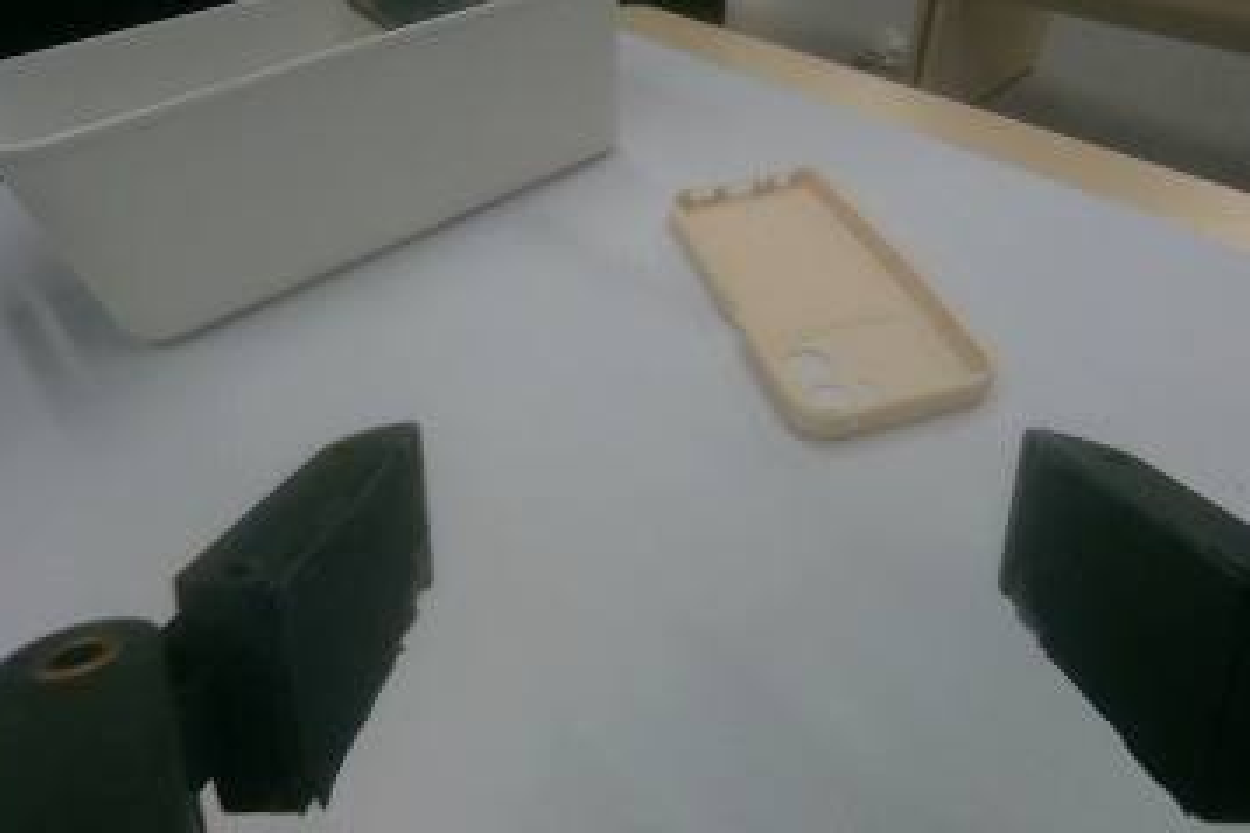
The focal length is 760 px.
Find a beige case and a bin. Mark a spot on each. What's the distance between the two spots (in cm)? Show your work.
Beige case: pixel (831, 306), depth ~ 32.5 cm
Bin: pixel (327, 152), depth ~ 31.7 cm
Difference across the image ~ 22.2 cm
Depth difference = 32.5 - 31.7 = 0.8 cm
Distance = sqrt(difference across the image**2 + depth difference**2) = sqrt(22.2**2 + 0.8**2) = 22.2 cm
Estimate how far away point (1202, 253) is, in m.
0.340
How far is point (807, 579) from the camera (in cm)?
23.4
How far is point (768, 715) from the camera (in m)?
0.205
